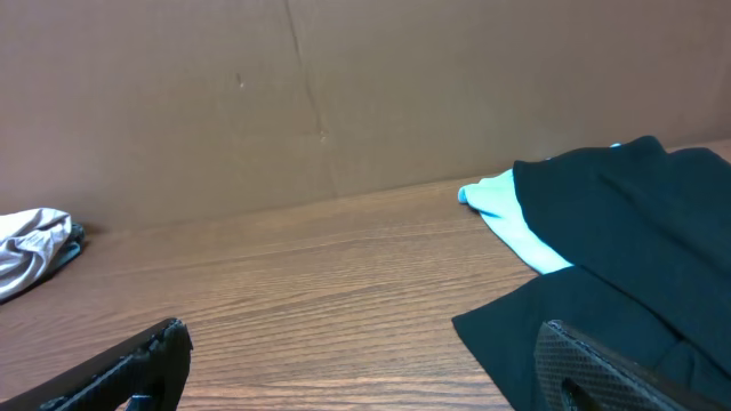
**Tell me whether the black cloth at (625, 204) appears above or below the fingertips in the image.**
above

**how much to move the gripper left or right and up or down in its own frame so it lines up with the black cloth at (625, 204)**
283 mm right, 94 mm down

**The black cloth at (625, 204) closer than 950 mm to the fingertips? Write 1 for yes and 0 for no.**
1

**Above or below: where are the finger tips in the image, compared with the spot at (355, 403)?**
above

